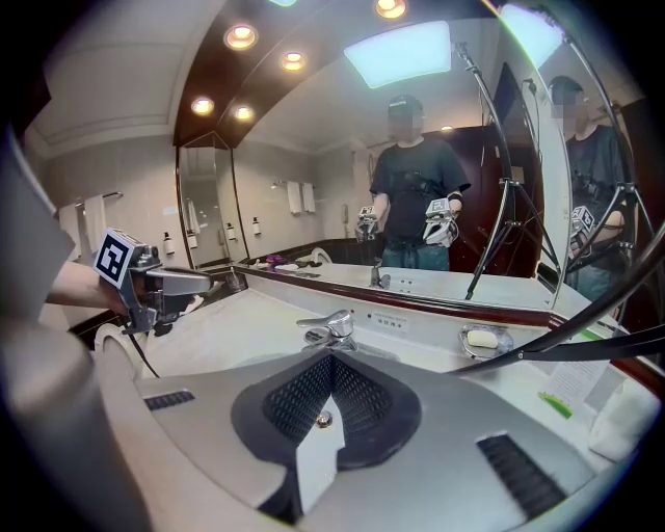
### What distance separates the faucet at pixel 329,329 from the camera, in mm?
322 mm

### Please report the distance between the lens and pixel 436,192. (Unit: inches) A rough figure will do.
27 in

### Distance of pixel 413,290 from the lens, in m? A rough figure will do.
0.63 m

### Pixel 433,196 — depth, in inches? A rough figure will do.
27 in

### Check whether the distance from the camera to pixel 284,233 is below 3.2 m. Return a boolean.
true

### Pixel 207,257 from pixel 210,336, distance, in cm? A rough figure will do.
106 cm

